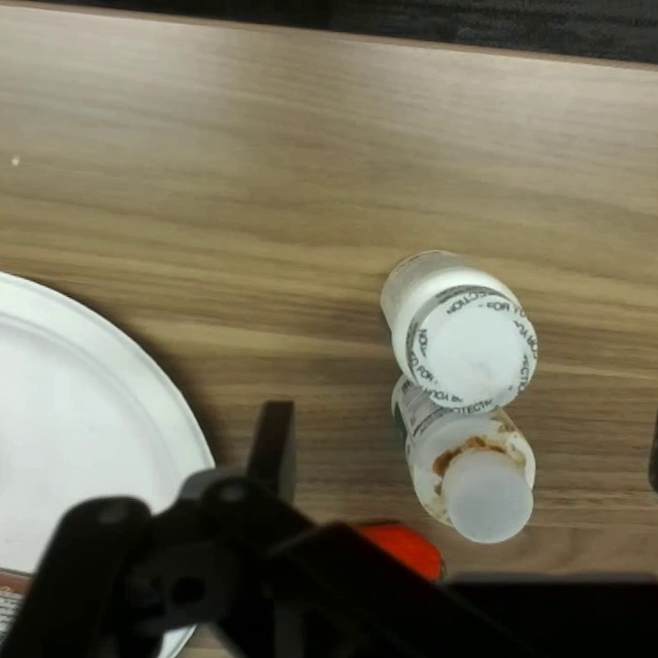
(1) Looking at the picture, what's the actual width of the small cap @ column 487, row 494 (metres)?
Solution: 0.026 metres
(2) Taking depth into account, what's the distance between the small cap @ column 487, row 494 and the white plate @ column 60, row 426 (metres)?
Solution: 0.192 metres
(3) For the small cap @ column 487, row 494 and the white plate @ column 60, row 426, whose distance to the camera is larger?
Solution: the white plate
